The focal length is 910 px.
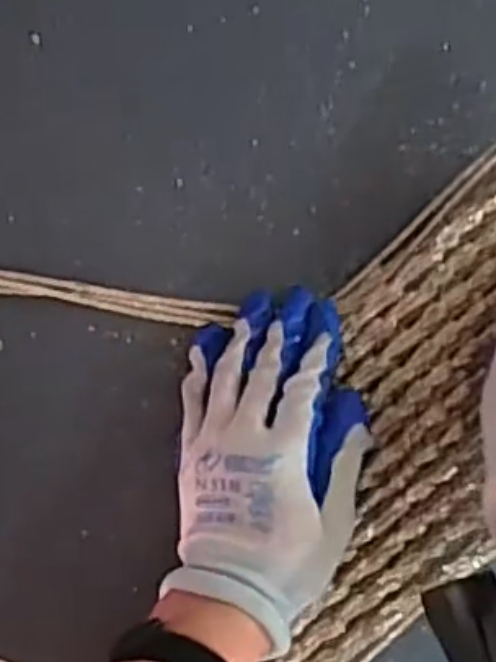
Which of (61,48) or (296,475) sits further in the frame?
(61,48)

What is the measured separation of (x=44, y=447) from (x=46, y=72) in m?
0.204

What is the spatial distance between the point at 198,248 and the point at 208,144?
5.6 cm

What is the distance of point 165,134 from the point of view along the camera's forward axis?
509mm

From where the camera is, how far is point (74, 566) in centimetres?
48.5

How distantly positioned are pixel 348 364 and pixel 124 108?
0.185m

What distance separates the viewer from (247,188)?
0.508m

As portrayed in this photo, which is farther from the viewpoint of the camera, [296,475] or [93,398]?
[93,398]

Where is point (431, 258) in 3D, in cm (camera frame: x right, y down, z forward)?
(9.2, -3.5, 47.1)

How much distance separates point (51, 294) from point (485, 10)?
28.2 centimetres

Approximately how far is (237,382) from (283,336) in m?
0.033

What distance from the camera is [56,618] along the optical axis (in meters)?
0.482

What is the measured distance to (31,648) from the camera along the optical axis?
0.480m

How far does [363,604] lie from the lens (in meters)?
0.467

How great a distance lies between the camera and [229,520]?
0.438 metres

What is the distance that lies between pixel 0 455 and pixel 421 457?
22.5cm

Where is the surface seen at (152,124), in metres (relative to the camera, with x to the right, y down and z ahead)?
(-0.052, -0.110, 0.509)

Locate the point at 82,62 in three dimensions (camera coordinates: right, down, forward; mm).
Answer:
(-90, -144, 514)

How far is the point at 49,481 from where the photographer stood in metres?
0.491

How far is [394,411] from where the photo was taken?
0.472m

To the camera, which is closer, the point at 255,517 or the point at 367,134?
the point at 255,517
